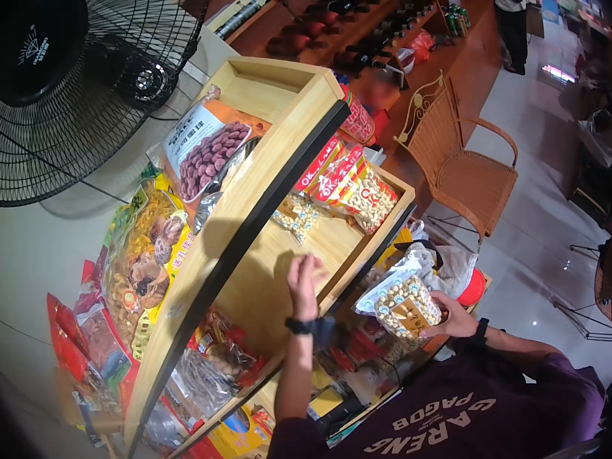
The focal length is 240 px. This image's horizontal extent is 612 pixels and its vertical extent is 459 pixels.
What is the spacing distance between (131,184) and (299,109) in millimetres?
483

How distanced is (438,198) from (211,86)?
936mm

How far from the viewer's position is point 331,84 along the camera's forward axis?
0.285 meters

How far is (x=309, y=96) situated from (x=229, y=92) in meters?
0.287

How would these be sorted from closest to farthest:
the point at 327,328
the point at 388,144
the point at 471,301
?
the point at 327,328
the point at 471,301
the point at 388,144

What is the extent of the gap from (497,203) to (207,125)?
1.288m

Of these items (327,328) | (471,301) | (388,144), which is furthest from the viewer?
(388,144)

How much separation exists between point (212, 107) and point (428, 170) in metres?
0.990

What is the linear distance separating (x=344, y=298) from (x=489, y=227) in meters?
0.873

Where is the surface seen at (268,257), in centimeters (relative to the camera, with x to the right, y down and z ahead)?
(-12.3, 9.0, 75.5)

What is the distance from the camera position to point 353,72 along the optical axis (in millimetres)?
806

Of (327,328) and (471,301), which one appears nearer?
(327,328)

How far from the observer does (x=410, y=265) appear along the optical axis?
426 millimetres

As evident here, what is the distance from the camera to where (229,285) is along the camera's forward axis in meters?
0.814

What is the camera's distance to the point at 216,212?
0.301 meters

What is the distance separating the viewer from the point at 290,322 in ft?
1.516

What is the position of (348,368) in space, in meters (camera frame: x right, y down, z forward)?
(0.160, 0.535, 0.782)

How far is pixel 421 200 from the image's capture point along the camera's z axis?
1427mm

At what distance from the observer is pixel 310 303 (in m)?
0.474

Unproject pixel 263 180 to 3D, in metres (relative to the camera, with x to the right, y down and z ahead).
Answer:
(-0.059, -0.068, 0.320)

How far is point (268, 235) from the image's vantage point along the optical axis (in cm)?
76.5
